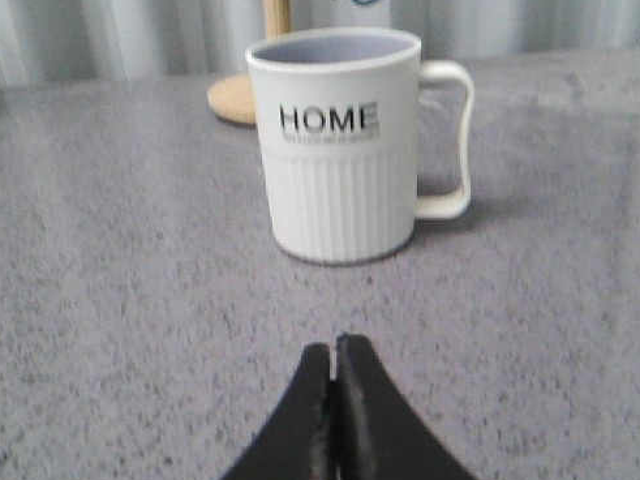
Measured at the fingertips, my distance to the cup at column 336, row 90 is 6in.
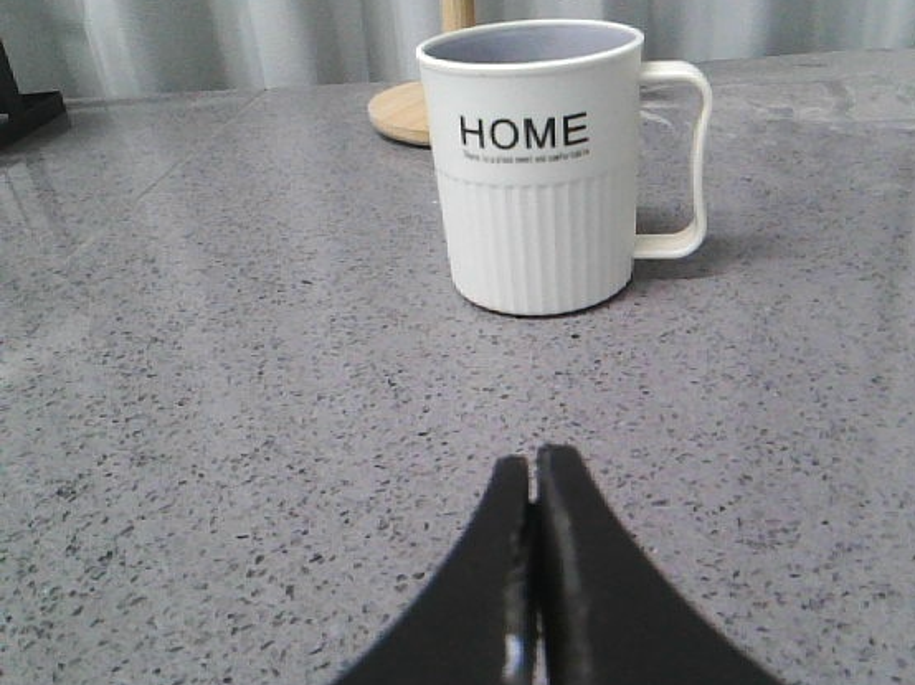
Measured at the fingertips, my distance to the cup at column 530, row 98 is 7in.
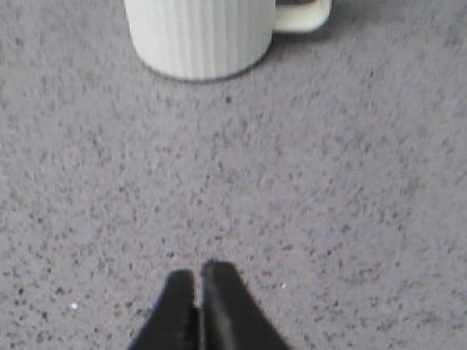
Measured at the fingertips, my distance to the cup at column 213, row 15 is 8in.
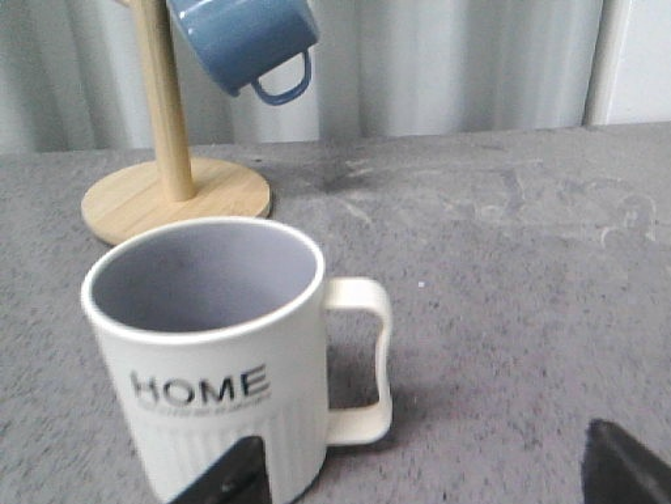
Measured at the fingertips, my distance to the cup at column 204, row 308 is 7in.
